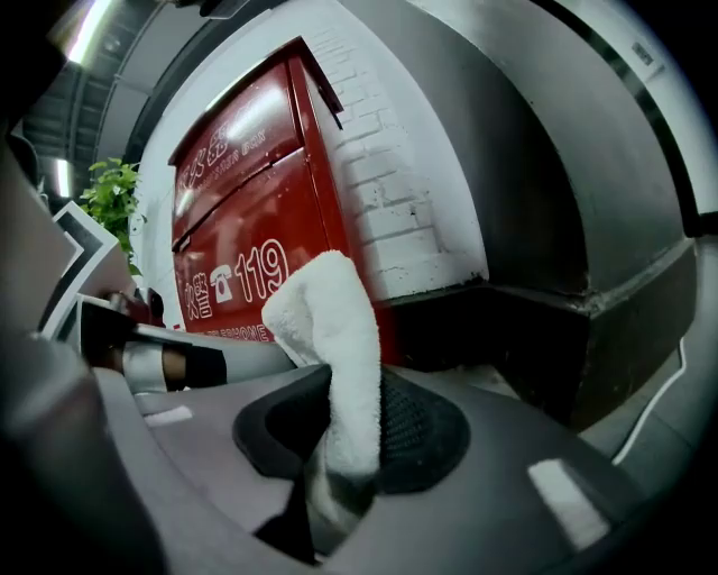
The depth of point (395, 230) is 343 mm.
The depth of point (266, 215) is 142 mm.
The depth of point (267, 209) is 141 mm.
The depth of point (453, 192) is 297 mm.
